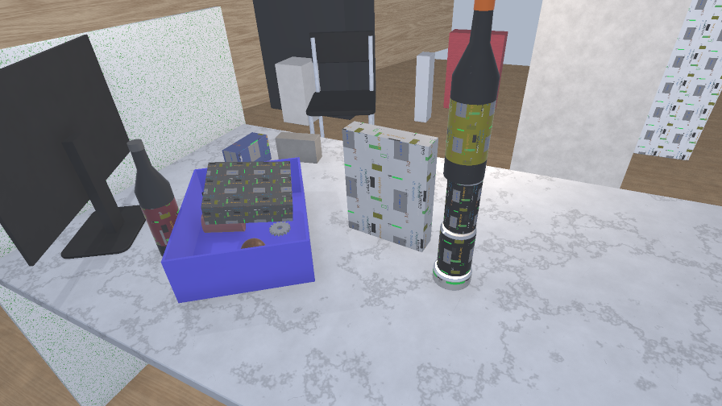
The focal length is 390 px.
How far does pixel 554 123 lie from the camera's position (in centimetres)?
217.2

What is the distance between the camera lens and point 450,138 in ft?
2.25

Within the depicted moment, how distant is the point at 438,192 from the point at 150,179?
0.77 metres

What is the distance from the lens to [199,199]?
1.11 metres

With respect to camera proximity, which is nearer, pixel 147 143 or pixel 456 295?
pixel 456 295

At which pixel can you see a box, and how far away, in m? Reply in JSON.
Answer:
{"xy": [247, 192], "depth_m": 0.938}

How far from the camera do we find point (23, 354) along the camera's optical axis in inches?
62.11

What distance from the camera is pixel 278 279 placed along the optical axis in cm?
87.4

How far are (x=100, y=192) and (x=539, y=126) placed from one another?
2109 millimetres

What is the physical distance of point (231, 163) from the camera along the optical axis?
3.291 ft

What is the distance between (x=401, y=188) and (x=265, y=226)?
40.8cm

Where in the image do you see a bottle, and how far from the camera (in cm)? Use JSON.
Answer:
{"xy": [472, 102], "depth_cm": 62.9}

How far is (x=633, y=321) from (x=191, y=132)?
145.5 centimetres

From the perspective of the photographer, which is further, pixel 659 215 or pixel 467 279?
pixel 659 215

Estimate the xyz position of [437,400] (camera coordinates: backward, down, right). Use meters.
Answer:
(-0.654, 0.330, 0.128)

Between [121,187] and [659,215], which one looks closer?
[659,215]

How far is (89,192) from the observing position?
3.254 ft

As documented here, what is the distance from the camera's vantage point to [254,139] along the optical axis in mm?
1335

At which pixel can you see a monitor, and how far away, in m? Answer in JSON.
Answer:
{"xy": [61, 155], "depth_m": 0.913}

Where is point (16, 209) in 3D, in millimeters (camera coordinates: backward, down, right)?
(-767, 12, -674)
